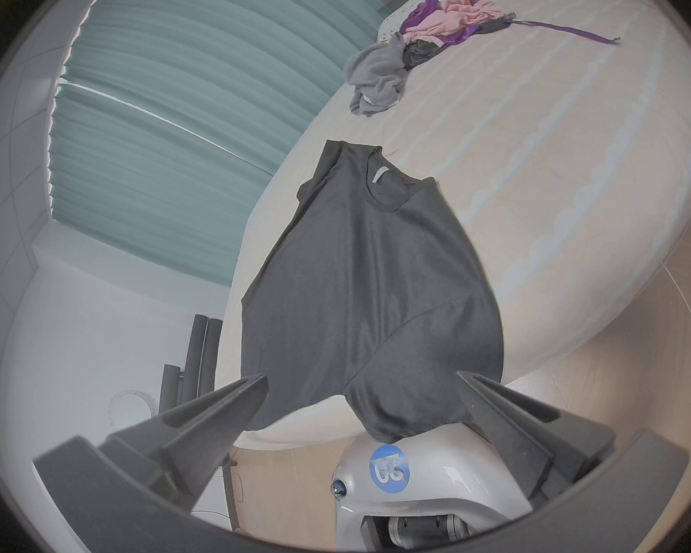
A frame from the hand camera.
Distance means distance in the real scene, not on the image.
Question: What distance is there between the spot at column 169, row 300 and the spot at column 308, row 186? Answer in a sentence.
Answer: The vector from the spot at column 169, row 300 to the spot at column 308, row 186 has a length of 249cm.

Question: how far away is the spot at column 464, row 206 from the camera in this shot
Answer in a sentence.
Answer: The distance from the camera to the spot at column 464, row 206 comes out to 18cm.

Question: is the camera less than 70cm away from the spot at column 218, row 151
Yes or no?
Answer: no

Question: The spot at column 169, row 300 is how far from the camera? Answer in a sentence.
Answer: The camera sees the spot at column 169, row 300 at a depth of 194cm.

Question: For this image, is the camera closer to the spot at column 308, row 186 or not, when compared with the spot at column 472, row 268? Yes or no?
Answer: no

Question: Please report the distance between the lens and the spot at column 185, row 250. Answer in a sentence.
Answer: The spot at column 185, row 250 sits 203cm from the camera.

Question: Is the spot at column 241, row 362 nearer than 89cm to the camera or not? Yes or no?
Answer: yes

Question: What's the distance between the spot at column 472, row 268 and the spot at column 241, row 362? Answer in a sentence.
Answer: The straight-line distance between the spot at column 472, row 268 and the spot at column 241, row 362 is 59cm.

